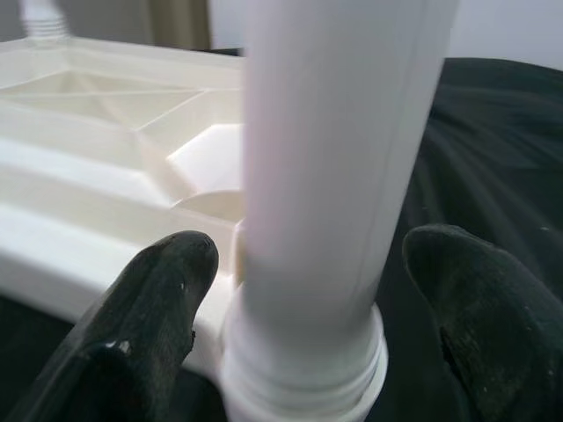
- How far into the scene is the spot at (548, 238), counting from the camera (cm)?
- Roughly 19.3 cm.
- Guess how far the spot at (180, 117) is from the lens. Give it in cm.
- About 29.6 cm.
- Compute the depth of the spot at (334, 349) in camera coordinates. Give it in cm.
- The depth is 9.0 cm.
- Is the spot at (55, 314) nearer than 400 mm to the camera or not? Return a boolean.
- True
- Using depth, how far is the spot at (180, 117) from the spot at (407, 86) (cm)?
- I get 26.2 cm.
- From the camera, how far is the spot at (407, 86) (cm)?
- Maybe 6.2 cm.
